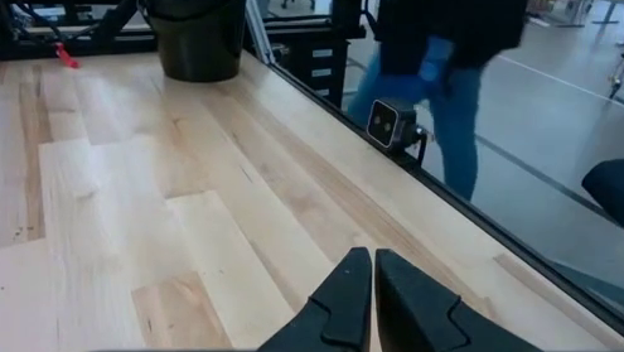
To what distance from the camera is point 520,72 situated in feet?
11.01

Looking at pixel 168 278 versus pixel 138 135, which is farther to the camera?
pixel 138 135

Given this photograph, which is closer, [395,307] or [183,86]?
[395,307]

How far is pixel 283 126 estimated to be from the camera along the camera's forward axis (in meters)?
0.48

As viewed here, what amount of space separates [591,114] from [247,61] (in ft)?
9.46

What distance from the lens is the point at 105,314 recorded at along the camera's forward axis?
0.25 metres

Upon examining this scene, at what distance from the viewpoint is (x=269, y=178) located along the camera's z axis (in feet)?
1.26

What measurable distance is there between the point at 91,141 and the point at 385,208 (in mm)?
298

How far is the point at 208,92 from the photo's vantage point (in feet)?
1.82

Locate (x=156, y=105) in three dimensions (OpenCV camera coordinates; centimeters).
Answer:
(-18.4, -8.4, 50.3)

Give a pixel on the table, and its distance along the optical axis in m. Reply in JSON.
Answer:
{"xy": [346, 191], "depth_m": 0.377}

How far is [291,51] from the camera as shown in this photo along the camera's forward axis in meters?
0.87

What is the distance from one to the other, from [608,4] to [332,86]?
4.68 meters

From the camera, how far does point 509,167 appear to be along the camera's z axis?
2064 mm

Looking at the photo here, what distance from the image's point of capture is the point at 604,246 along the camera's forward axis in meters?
1.55

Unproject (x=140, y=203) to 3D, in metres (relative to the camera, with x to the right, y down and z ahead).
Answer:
(-0.140, 0.023, 0.343)

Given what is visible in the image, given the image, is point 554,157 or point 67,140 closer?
point 67,140

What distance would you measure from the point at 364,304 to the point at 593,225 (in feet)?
6.57
